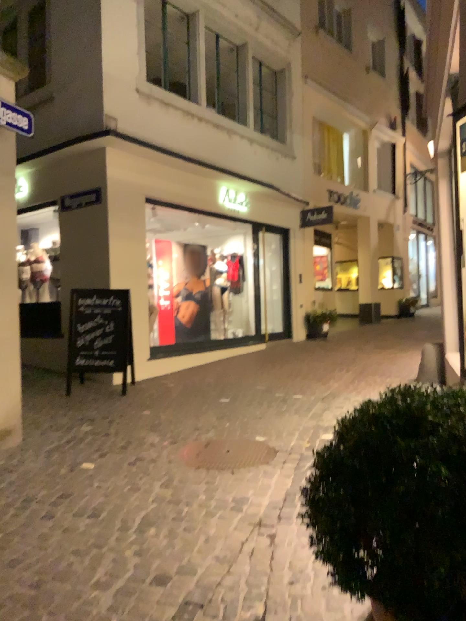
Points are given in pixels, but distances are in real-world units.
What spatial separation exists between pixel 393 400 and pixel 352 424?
0.13 meters

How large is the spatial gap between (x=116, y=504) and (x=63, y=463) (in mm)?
870

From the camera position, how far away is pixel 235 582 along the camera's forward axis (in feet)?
7.38

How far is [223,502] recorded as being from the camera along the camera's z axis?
3053mm

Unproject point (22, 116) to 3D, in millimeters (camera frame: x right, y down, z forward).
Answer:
(-1643, -1465, 4062)

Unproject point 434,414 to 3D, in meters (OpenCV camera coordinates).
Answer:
(0.47, 0.26, 1.20)

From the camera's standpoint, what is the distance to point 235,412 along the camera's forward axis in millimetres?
4953

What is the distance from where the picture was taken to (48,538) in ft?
8.65

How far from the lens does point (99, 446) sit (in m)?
4.07

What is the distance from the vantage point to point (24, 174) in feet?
15.8

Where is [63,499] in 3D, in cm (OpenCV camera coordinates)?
(-101, 117, 310)

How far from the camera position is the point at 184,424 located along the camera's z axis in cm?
463

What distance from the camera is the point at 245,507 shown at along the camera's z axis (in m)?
2.99

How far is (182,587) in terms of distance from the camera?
2.22 m
